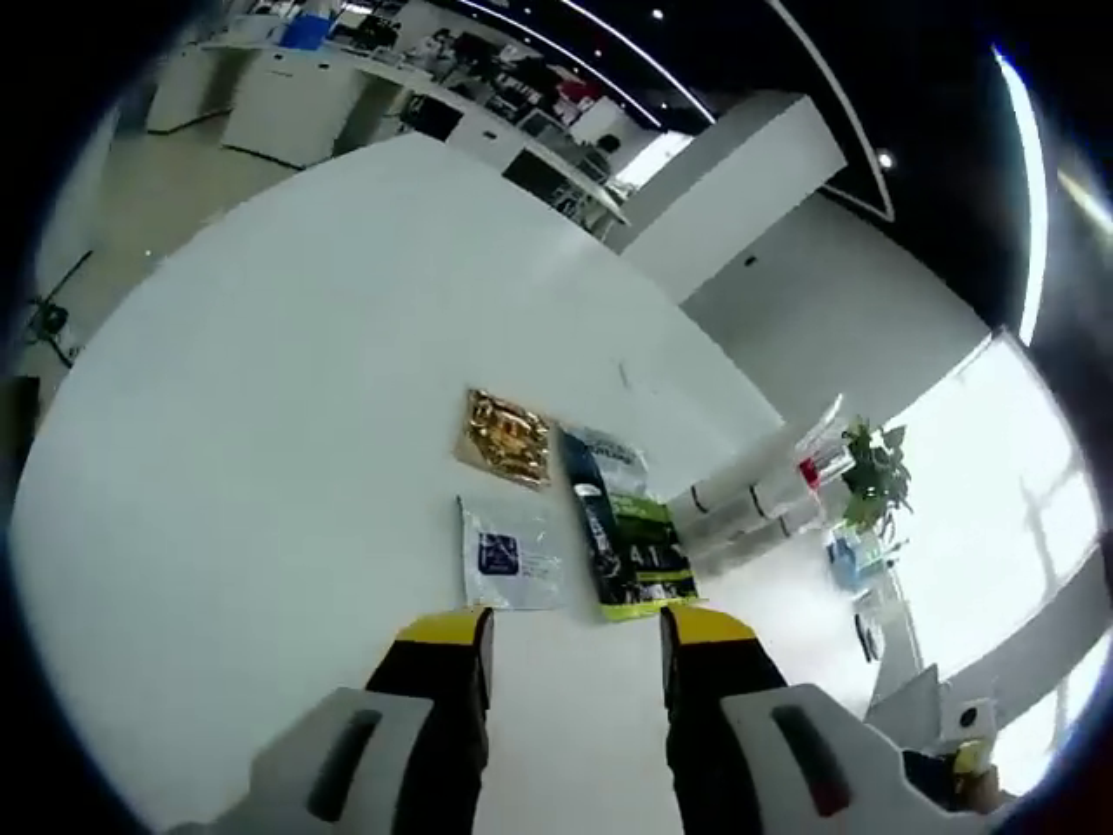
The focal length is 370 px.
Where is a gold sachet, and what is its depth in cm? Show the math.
Pixel: (505, 434)
Edge pixels: (465, 422), (549, 458)
Size in pixels = √((549 - 465)² + (458 - 422)²) = 91 px
Physical size ≈ 6.2 cm
Depth = focal length × physical size / size in pixels = 370 × 6.2 / 91 = 25.2 cm
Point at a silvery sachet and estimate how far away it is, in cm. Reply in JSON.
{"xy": [510, 557], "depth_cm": 19.0}
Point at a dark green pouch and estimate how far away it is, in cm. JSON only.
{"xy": [625, 536], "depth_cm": 25.3}
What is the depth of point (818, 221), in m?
2.365
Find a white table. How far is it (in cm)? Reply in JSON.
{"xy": [279, 399], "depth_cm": 14.0}
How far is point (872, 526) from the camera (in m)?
0.802
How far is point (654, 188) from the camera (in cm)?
222.6
